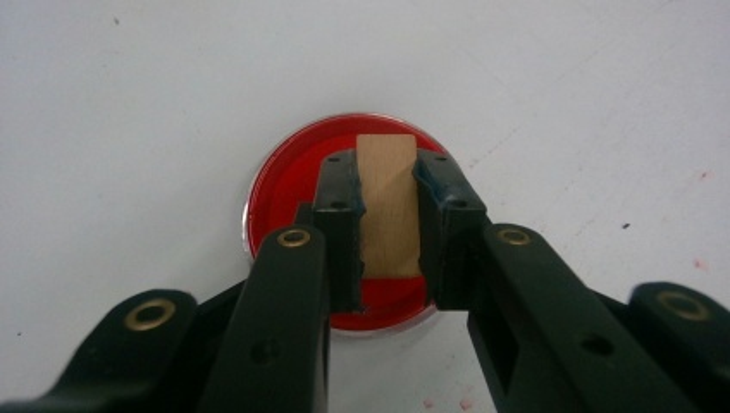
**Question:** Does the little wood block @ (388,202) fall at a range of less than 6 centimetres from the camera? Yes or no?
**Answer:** no

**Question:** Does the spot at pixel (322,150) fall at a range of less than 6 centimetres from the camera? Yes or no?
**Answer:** no

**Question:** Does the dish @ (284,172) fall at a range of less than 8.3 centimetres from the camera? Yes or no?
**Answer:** no

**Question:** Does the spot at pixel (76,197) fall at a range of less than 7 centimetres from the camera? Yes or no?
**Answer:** no

